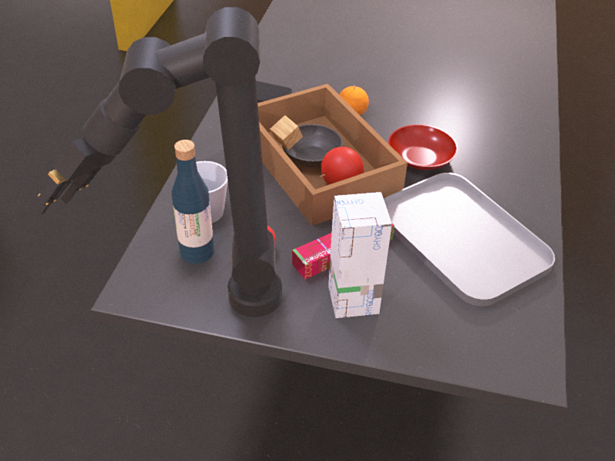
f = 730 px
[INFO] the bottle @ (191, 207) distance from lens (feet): 3.8
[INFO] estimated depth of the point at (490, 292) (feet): 4.0
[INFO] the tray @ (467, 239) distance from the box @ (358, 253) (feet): 1.0
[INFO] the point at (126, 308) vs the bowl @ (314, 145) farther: bowl @ (314, 145)
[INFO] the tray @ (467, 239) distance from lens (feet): 4.3
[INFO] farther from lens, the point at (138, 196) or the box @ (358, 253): point at (138, 196)
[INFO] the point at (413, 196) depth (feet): 4.6
